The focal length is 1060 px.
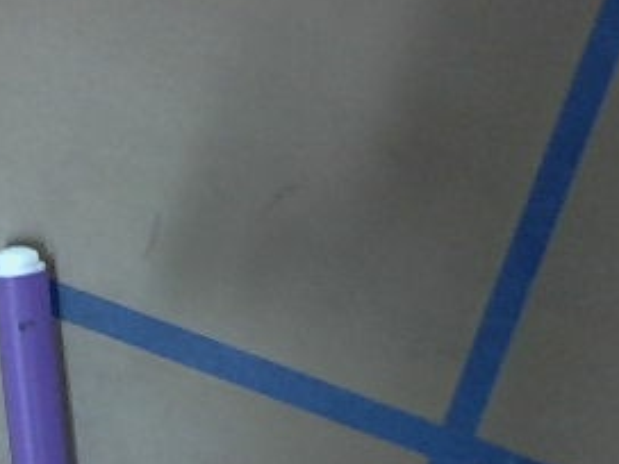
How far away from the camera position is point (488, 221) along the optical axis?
295 millimetres

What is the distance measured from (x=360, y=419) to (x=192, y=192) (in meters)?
0.080

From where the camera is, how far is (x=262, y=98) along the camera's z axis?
0.288 meters

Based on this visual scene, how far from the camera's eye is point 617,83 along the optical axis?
0.955 ft

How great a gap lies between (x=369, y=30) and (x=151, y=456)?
134 millimetres

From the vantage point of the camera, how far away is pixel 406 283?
0.973ft

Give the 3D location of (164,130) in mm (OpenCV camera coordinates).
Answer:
(-40, -28, 288)

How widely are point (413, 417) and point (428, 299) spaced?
0.113 ft

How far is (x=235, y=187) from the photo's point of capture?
29.1 centimetres

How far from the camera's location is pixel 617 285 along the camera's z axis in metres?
0.299

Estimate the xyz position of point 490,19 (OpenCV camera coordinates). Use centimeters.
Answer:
(4.9, -5.8, 28.7)

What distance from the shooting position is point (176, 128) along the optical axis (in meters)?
0.288

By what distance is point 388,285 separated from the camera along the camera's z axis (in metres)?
0.296

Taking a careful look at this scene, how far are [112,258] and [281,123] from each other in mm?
60

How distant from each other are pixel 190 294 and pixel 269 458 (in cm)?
5.3

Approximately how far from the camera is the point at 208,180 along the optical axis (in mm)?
291

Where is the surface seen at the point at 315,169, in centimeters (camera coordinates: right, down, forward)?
(0.1, -1.7, 29.1)

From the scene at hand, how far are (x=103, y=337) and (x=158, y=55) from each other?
80mm
